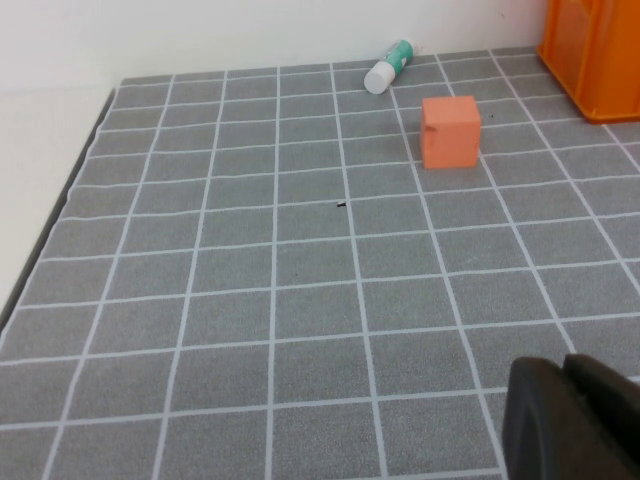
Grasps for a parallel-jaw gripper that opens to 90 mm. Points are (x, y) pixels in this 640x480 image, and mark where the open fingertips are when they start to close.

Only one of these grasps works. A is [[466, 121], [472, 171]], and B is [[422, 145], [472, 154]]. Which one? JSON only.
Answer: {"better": "A", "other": "too_narrow"}

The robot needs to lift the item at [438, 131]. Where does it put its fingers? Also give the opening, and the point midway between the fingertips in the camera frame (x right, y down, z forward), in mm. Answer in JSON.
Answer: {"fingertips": [[404, 145], [490, 144]], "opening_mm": 61, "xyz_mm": [95, -75, 440]}

